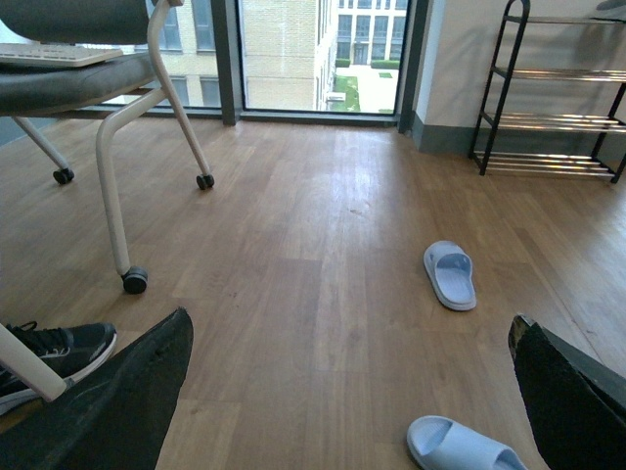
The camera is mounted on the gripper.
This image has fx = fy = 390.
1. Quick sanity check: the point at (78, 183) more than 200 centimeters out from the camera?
no
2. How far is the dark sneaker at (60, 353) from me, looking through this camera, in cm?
approximately 65.6 centimeters
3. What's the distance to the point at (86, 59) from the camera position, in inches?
approximately 29.6 inches
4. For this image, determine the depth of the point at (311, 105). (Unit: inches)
approximately 83.9 inches
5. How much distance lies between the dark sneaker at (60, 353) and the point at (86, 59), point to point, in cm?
approximately 55.4 centimeters
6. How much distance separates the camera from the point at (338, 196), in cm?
approximately 126.4 centimeters
